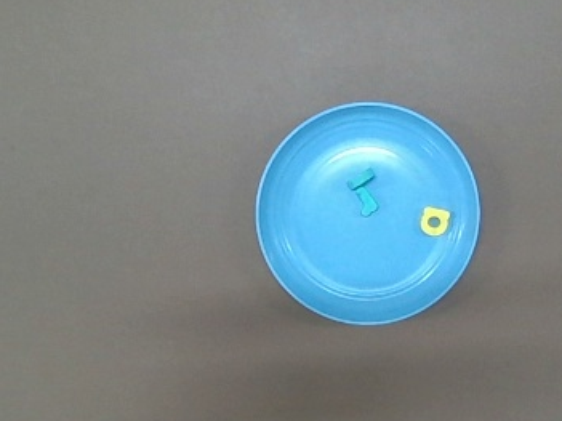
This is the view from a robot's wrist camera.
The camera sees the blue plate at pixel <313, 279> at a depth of 570 millimeters.
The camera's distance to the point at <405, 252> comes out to 562 millimeters.
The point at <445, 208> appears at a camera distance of 553 millimeters.
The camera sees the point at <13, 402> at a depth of 629 millimeters.
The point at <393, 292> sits 563 millimeters from the camera.
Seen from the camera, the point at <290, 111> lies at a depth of 569 millimeters.
